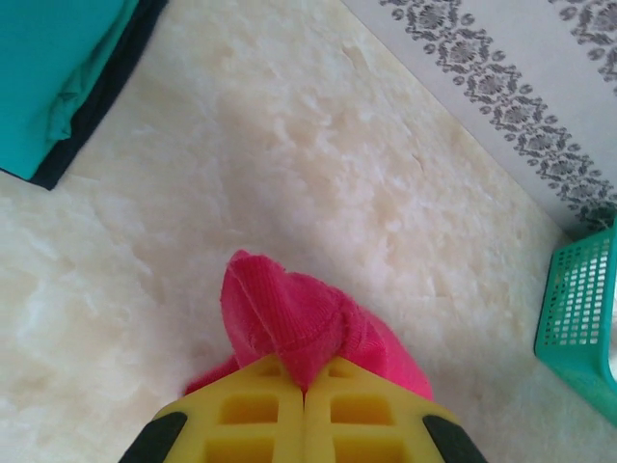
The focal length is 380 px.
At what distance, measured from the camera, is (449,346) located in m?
0.464

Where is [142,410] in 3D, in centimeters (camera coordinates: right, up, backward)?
(-12.1, -13.3, -28.4)

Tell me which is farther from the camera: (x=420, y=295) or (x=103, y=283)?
(x=420, y=295)

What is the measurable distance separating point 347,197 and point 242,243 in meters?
0.138

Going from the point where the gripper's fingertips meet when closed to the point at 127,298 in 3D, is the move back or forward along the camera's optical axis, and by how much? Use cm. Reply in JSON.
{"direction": "forward", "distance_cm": 19.9}

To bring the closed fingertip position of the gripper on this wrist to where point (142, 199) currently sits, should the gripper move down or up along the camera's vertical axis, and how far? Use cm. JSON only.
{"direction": "up", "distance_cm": 6.4}

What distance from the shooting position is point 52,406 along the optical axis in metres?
0.257

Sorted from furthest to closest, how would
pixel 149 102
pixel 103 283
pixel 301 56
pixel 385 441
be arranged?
pixel 301 56 → pixel 149 102 → pixel 103 283 → pixel 385 441

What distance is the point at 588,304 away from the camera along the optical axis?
0.506 metres

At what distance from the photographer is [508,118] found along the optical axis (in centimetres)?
51.9

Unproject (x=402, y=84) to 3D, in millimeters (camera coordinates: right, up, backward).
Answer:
(134, 201, -505)

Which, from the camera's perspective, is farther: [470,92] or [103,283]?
[470,92]

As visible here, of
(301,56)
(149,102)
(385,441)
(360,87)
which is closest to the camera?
(385,441)

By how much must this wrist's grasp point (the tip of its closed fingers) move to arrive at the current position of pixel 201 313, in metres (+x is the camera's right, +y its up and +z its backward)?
(-0.085, -0.033, -0.226)

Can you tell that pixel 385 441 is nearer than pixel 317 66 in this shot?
Yes

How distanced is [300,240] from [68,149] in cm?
21.2

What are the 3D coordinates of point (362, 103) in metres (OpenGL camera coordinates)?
(0.074, 0.160, -0.461)

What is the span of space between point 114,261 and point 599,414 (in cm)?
75.6

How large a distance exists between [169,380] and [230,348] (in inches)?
2.17

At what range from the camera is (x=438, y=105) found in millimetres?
537

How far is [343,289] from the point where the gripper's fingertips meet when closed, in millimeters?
309

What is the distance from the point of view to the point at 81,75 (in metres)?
0.271

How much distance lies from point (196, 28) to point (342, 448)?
15.75 inches

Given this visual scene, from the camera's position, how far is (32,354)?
10.11 inches

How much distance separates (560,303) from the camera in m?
0.548

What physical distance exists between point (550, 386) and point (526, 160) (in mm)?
339

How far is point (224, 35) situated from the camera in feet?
1.244
